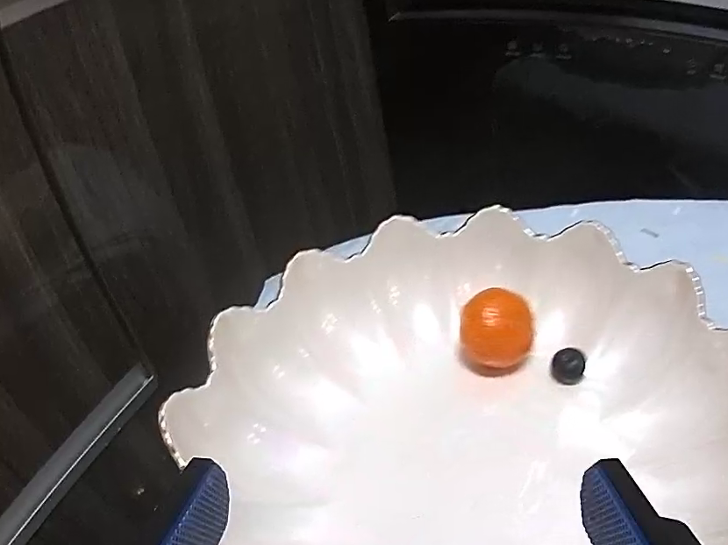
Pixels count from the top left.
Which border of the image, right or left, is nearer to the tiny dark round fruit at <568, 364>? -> right
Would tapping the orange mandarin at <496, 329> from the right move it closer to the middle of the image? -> yes
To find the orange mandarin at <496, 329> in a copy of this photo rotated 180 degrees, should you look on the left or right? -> left
